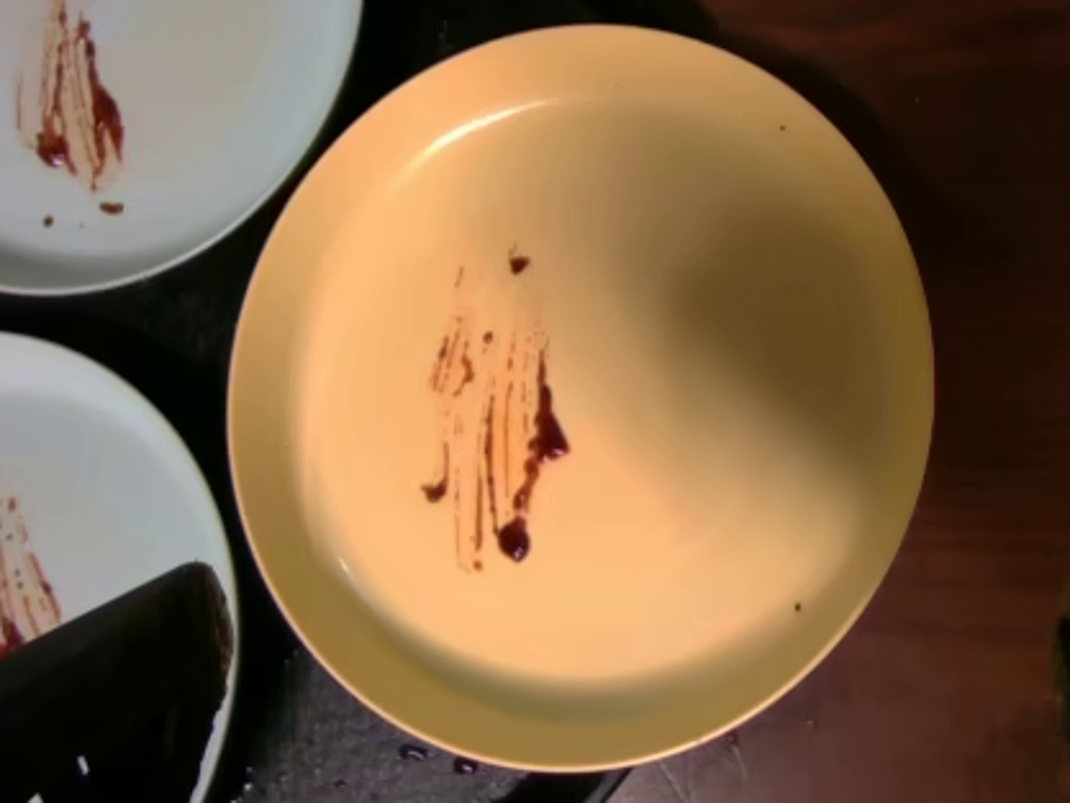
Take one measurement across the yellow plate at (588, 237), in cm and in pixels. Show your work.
Physical size ≈ 17.3 cm
Edges: (229, 397), (930, 397)
Apparent size = 930 − 229 = 701 px
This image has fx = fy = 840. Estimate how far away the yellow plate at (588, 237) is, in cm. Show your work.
Distance from the camera = focal length × physical size / apparent size = 840 × 17.3 / 701 = 20.7 cm
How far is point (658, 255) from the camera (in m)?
0.21
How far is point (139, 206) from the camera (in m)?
0.24
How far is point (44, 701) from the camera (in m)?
0.07
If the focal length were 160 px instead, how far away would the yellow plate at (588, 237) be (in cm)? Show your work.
Distance from the camera = focal length × physical size / apparent size = 160 × 17.3 / 701 = 3.9 cm
